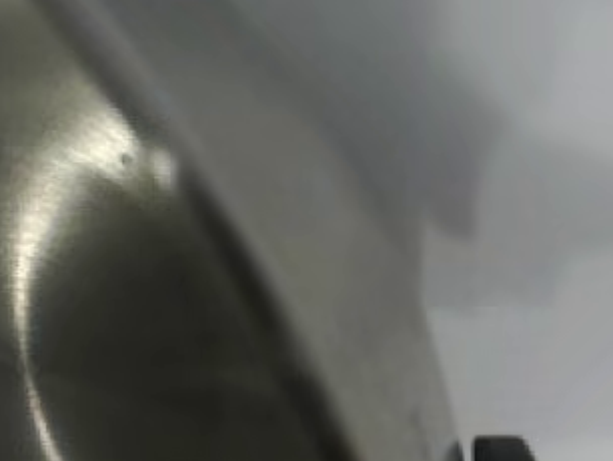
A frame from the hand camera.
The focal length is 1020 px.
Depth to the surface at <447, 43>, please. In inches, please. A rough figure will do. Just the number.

6

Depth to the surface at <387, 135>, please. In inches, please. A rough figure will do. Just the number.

6

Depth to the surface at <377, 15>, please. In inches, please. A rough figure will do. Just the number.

6

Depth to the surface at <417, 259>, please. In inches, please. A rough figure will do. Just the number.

6

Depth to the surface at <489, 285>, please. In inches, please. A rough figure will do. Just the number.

6

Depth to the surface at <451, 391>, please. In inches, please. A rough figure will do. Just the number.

6

